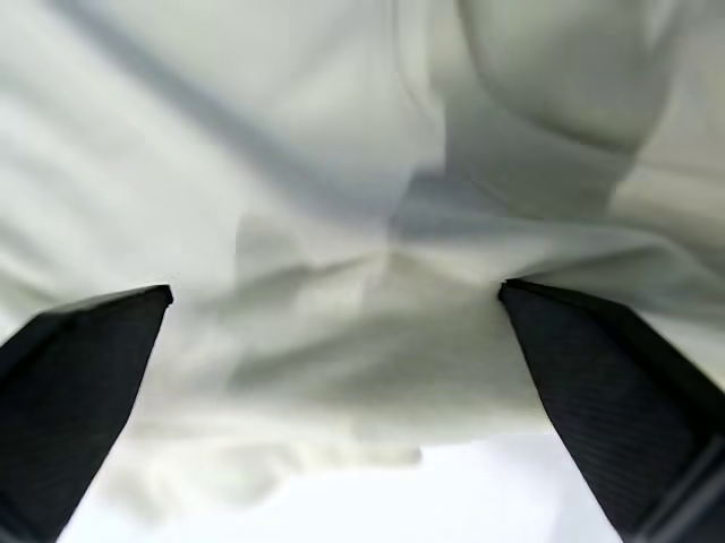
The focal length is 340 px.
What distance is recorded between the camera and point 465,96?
10.1cm

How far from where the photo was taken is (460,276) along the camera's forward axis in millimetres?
93

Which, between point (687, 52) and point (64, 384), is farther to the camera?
point (687, 52)

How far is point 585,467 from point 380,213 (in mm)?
80

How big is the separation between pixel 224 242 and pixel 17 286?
0.120m

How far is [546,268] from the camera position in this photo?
9.3cm

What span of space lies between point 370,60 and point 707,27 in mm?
87

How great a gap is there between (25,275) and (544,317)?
0.212 metres

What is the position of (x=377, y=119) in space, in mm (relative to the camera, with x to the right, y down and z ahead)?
(5, -53, 108)

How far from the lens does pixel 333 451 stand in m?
0.112

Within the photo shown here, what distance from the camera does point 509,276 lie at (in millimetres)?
95

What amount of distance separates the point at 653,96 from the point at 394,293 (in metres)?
0.086

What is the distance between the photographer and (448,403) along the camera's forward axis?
0.097m

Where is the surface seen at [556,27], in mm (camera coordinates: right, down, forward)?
(53, -70, 92)

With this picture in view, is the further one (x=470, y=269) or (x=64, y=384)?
(x=470, y=269)

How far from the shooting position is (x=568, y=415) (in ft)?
0.232

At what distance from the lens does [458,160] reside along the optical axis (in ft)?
0.337

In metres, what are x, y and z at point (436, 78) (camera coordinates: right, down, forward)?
(0.022, -0.062, 0.102)

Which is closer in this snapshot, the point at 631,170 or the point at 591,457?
the point at 591,457

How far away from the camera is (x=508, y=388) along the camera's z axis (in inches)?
3.93

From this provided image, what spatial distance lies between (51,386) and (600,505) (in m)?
0.098
